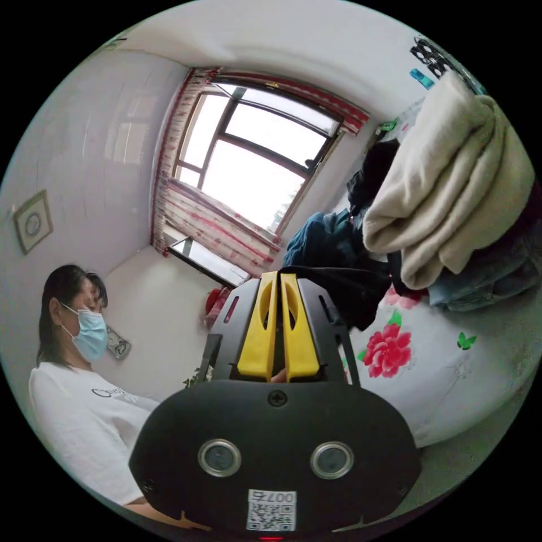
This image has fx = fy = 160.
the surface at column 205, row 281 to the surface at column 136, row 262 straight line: 4.8 feet
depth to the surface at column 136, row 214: 6.4 feet
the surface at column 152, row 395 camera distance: 4.6 feet
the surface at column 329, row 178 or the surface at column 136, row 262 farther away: the surface at column 136, row 262
